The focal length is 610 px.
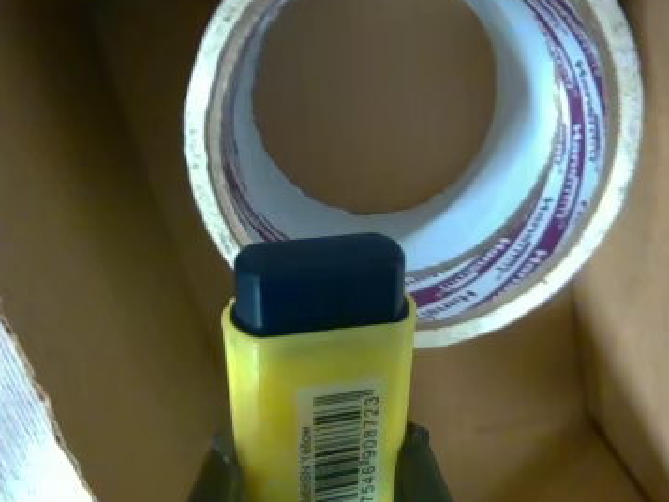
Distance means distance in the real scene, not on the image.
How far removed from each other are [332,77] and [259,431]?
0.439 feet

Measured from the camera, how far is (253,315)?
0.07m

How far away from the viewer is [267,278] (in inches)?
2.83

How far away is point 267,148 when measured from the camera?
0.19m

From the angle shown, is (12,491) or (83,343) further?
(12,491)

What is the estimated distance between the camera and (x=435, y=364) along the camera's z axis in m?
0.22

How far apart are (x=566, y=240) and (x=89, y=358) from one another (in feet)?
0.38

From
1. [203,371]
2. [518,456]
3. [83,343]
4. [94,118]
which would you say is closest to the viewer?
[83,343]

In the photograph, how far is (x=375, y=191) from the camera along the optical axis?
0.20 metres

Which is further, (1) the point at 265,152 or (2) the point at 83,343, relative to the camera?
(1) the point at 265,152

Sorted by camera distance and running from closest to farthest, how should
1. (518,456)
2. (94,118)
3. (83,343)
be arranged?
(83,343)
(94,118)
(518,456)

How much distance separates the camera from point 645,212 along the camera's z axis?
0.15 metres

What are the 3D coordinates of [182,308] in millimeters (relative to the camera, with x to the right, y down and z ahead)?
(-51, 19, 201)

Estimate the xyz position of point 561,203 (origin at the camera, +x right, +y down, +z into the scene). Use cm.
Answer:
(5.2, -1.1, 13.9)

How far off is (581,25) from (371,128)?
8.3 cm

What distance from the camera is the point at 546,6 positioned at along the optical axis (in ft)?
0.41

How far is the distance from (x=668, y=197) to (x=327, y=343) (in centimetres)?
10.2

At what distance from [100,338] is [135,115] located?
7.2cm

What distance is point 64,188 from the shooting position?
158 mm

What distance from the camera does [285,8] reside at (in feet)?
0.59

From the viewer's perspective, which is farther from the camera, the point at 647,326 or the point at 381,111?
the point at 381,111

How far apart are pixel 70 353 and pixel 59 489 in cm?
13.2

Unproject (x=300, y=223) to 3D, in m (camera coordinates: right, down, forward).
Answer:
(-0.010, -0.008, 0.188)
